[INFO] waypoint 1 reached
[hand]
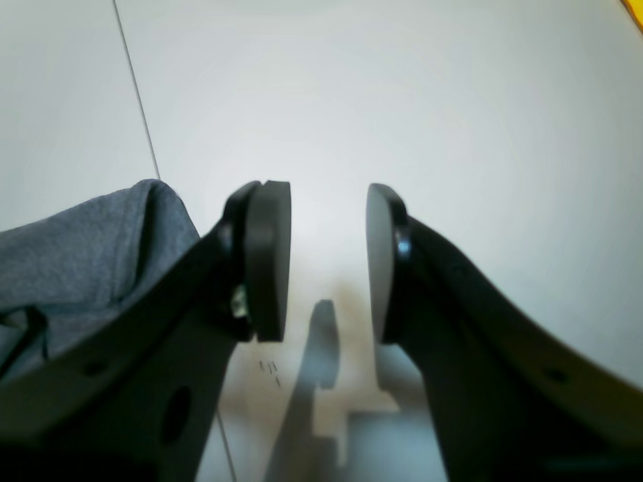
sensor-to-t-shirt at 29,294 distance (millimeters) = 191
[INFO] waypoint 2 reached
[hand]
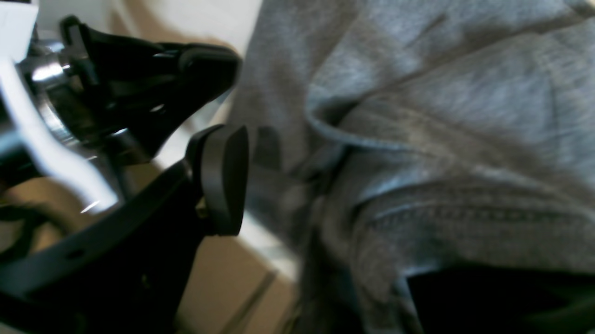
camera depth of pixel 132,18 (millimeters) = 244
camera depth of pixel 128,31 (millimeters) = 250
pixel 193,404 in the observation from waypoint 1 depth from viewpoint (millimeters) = 76
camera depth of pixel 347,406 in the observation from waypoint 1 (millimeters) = 205
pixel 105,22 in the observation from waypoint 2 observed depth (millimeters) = 263
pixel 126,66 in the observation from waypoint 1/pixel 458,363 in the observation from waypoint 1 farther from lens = pixel 126,66 in the observation from waypoint 1
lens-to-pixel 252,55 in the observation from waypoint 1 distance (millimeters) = 256
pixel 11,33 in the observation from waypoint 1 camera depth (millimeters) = 259
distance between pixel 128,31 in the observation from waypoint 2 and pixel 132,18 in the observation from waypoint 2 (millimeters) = 13
